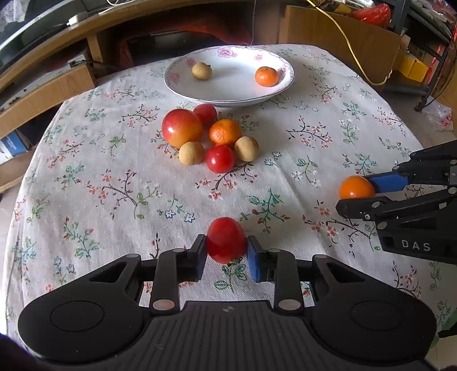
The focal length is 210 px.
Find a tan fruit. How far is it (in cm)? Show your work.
Pixel: (192, 151)
Edges: (178, 153), (204, 153)
Size in the image = 204 - 178 = 26 px
Actual size ≈ 2.5 cm
Depth = focal length * actual size / size in the image = 210 * 2.5 / 26 = 20.2 cm
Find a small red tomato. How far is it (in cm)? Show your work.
Pixel: (226, 239)
Edges: (215, 219), (233, 259)
Size in the image = sqrt((233 - 215)^2 + (259 - 219)^2) = 44 px
Actual size ≈ 3.1 cm
Depth = focal length * actual size / size in the image = 210 * 3.1 / 44 = 14.8 cm
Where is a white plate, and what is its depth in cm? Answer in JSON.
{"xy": [232, 85], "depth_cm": 27.9}
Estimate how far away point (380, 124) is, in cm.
24.1
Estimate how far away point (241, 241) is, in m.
0.144
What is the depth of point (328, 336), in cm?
4.3
